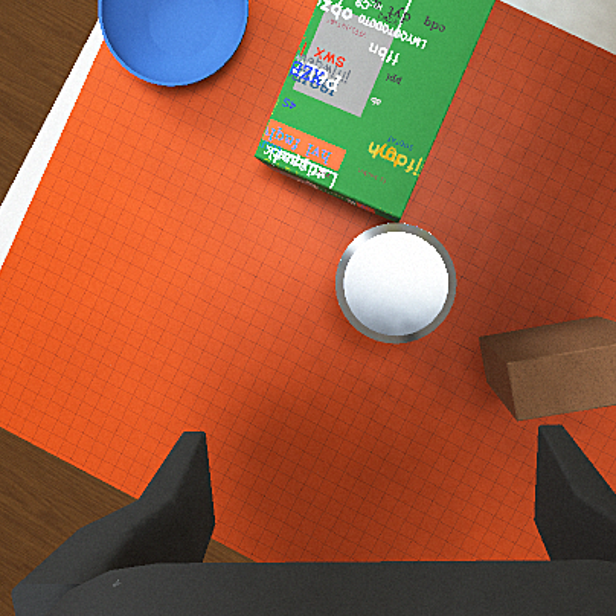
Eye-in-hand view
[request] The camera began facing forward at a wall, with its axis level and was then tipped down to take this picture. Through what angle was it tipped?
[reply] Around 82 deg.
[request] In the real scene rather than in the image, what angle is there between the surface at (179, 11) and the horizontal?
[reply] Around 0 deg.
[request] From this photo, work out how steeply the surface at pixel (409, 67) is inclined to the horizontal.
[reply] Around 0 deg.
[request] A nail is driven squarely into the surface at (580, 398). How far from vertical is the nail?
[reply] Around 0 deg.
